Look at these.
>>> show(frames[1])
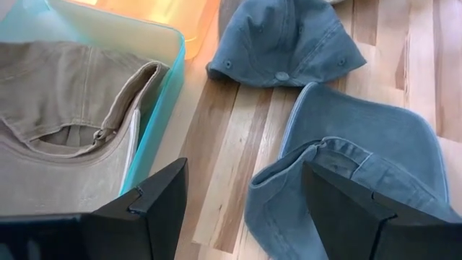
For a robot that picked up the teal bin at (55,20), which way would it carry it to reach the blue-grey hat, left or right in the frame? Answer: right
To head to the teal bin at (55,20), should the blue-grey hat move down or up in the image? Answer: up
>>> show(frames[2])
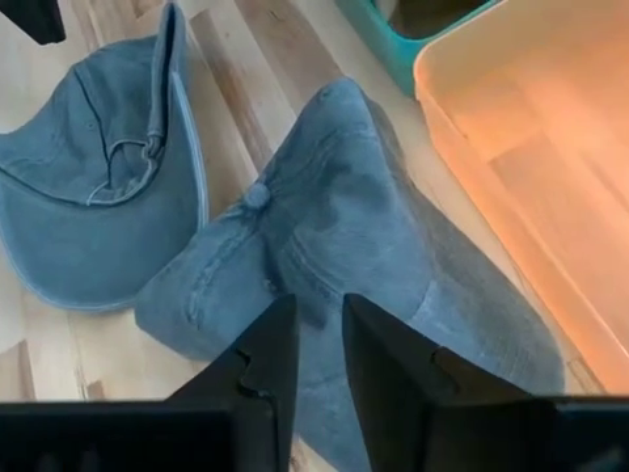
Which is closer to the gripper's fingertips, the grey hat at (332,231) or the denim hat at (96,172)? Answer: grey hat
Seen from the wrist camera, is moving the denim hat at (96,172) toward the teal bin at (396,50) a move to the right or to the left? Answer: right
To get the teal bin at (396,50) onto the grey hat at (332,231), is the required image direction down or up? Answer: down
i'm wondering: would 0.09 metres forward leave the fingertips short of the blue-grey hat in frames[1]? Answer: yes
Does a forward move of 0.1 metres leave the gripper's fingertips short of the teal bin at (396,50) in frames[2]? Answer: yes
